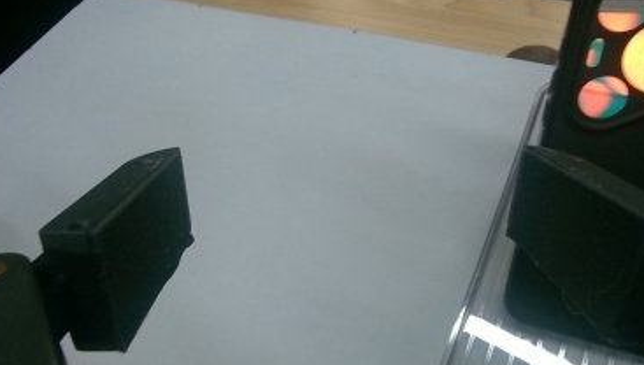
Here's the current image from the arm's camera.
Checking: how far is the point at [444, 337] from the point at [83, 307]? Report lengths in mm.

186 mm.

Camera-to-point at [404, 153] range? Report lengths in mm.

271 mm.

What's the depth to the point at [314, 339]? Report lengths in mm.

222 mm.

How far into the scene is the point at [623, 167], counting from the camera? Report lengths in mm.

166 mm.

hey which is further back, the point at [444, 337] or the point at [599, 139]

The point at [444, 337].

